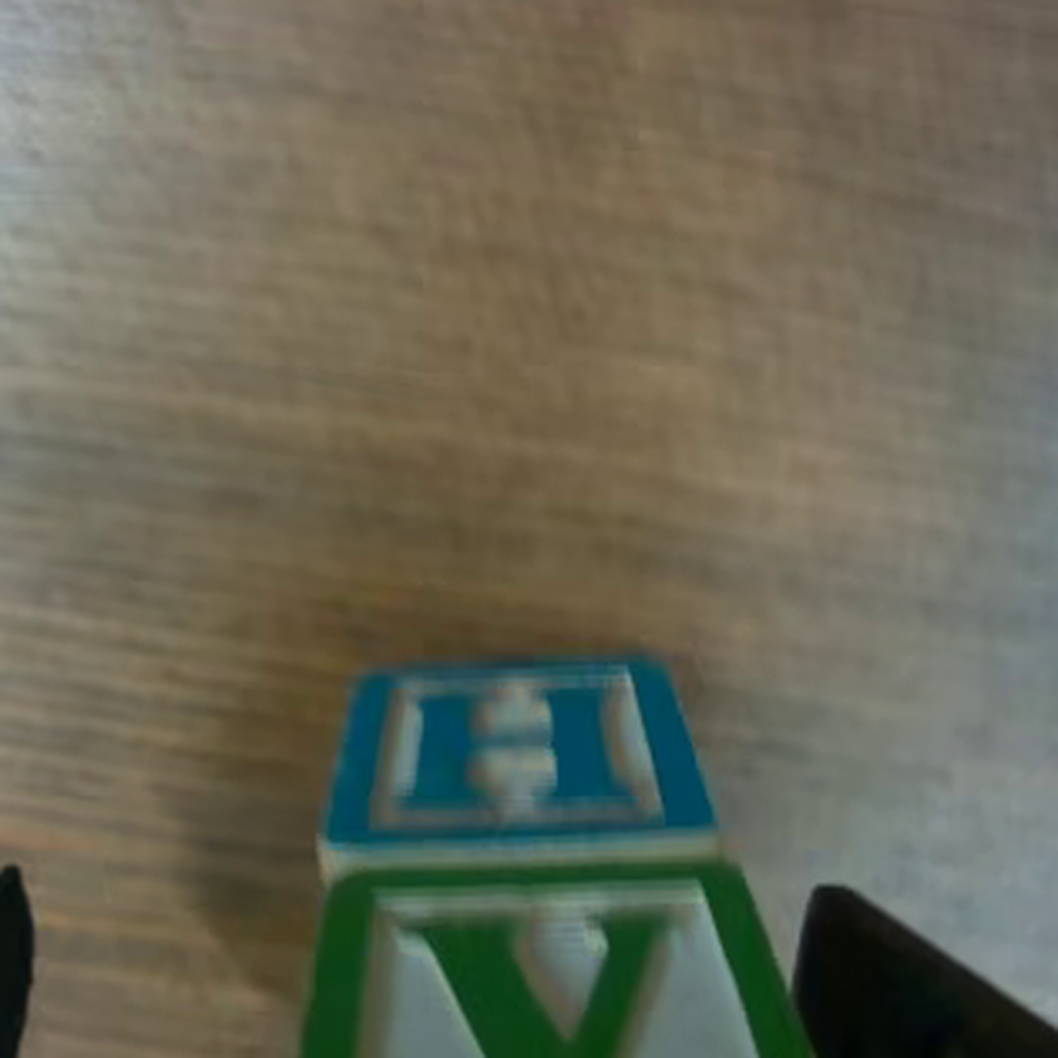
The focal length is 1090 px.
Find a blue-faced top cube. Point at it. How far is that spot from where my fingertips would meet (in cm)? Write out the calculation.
Where the fingertips would meet: at (410, 938), depth ≈ 9.5 cm
Blue-faced top cube: at (515, 760), depth ≈ 8.8 cm
Ahead = object depth − fingertip depth = 8.8 − 9.5 = -0.7 cm
Right of the fingertips ≈ 0.9 cm
Down from the fingertips ≈ -1.7 cm
Straight-line distance = √(ahead² + right² + down²) = √((-0.7)² + 0.9² + (-1.7)²) = 2.0 cm
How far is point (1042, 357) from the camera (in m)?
0.096
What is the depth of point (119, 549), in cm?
10.5
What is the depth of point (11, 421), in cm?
10.1
